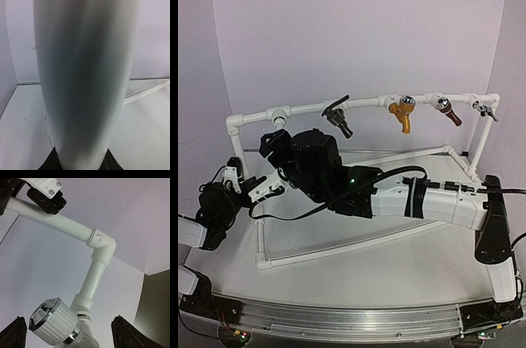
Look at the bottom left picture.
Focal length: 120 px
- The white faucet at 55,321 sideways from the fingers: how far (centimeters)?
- left: 1.2 cm
